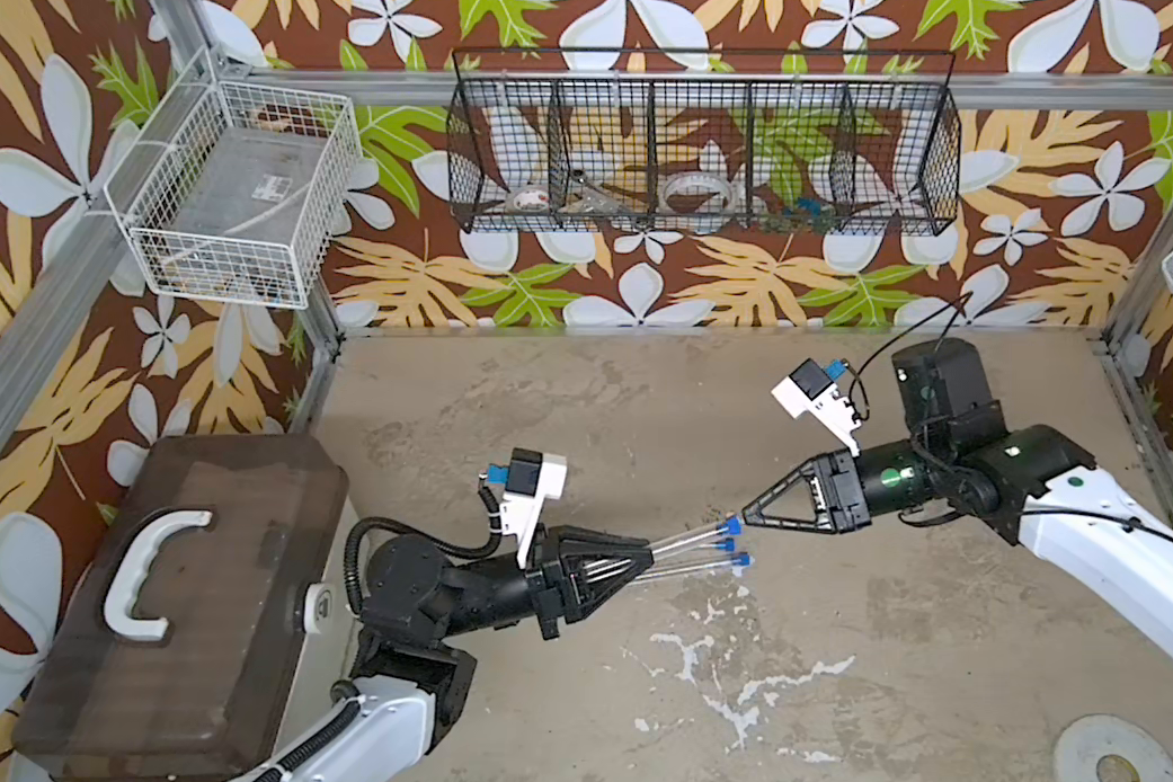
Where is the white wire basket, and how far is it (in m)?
(236, 193), 0.872 m
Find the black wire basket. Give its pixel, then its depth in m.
(554, 142), 0.987 m
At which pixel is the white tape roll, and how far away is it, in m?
(1108, 767), 0.840 m
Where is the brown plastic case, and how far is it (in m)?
(175, 650), 0.716 m
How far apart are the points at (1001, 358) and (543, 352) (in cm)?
67.4
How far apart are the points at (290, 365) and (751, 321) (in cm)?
67.6
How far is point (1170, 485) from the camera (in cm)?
111.5
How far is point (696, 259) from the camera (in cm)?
116.3
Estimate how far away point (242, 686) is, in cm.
70.7
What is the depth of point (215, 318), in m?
0.984
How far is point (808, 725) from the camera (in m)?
0.875
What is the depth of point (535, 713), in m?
0.874
